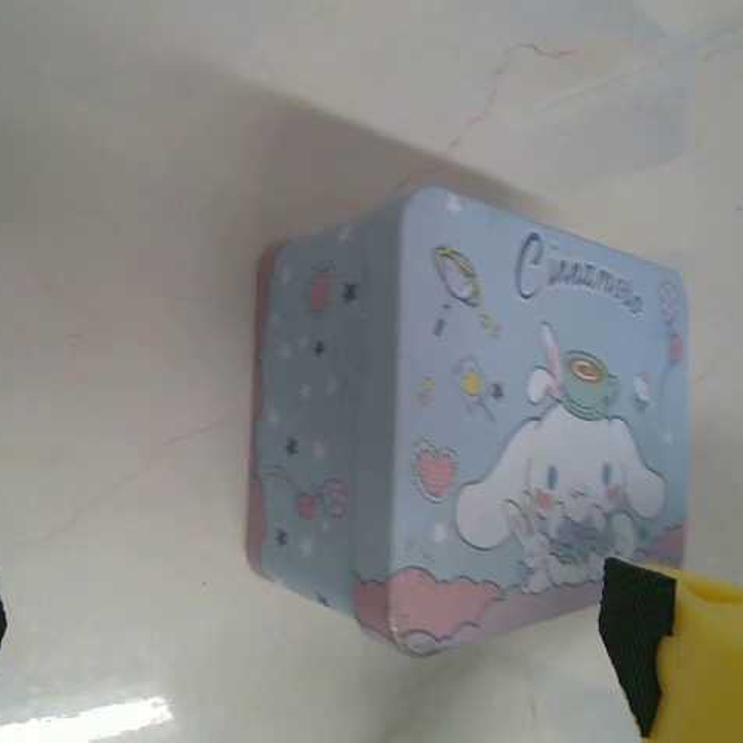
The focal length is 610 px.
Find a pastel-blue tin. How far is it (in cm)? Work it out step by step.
Position in the image: (472, 448)
Edges: (461, 643), (481, 201)
Apparent size = √((481 − 461)² + (643 − 201)²) = 442 px
True size ≈ 12.7 cm
Distance = focal length × true size / apparent size = 610 × 12.7 / 442 = 17.5 cm
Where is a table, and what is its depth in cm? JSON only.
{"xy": [23, 311], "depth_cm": 17.6}
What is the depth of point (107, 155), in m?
0.191
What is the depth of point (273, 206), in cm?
22.8
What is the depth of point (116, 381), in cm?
19.1
